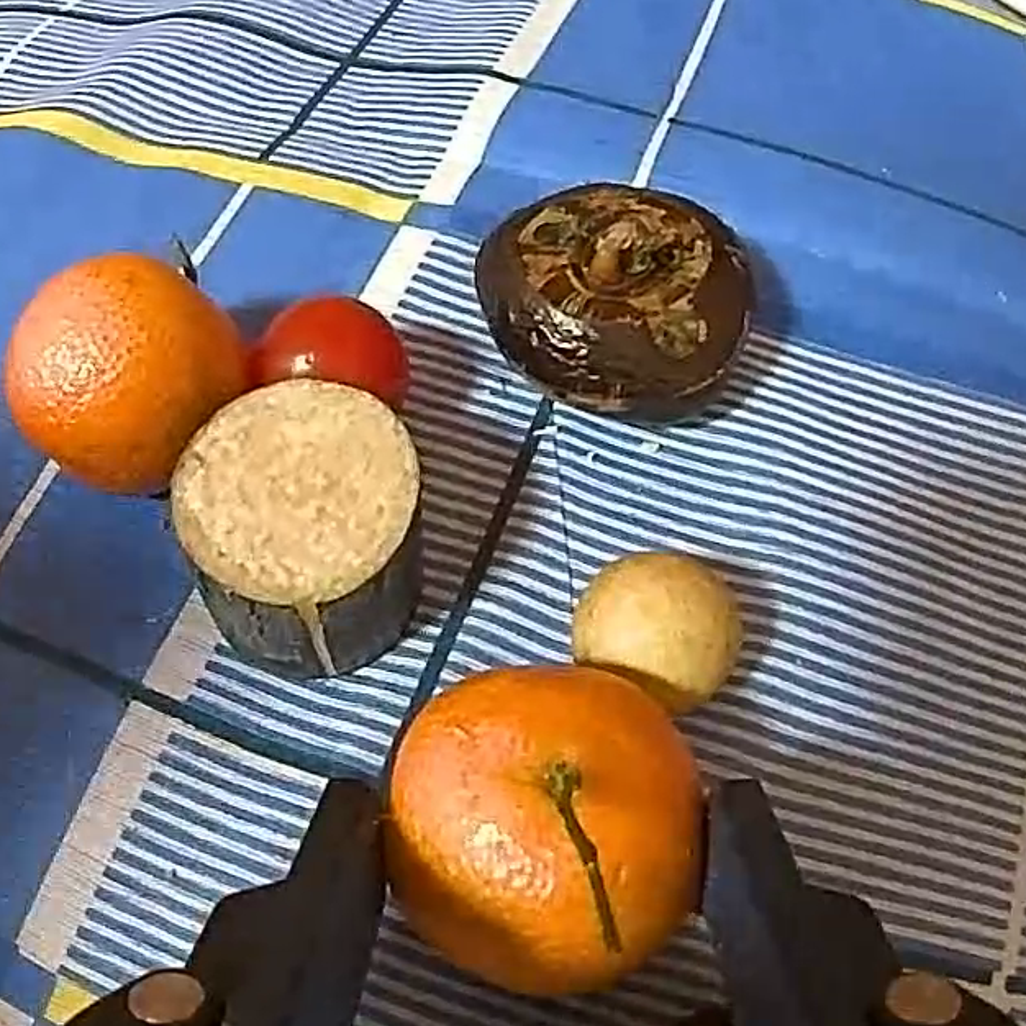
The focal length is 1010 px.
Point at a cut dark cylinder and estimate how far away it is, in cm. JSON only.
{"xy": [302, 525], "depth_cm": 13.0}
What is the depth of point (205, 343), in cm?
14.0
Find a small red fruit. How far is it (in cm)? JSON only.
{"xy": [335, 349], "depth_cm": 14.9}
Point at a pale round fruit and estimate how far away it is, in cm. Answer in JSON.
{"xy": [658, 628], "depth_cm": 13.3}
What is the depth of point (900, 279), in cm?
19.1
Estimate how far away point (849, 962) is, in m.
0.085
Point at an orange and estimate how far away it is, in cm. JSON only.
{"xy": [548, 830], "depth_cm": 10.5}
